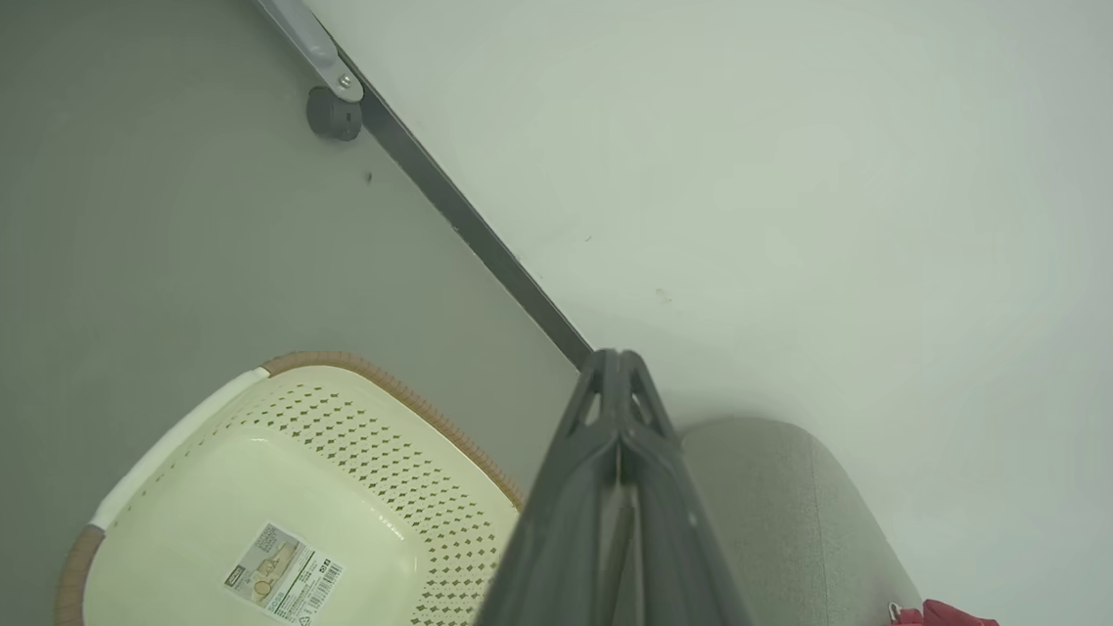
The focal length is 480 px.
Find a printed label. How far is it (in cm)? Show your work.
Position in the image: (284, 575)
Endpoints: (243, 553), (325, 600)
Span in the image = √((325 − 243)² + (600 − 553)²) = 95 px
Actual span ≈ 8.2 cm
Distance = focal length × actual span ÷ span in the image = 480 × 8.2 ÷ 95 = 41.4 cm
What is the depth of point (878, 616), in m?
0.584
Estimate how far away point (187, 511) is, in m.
0.367
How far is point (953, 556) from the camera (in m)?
0.916
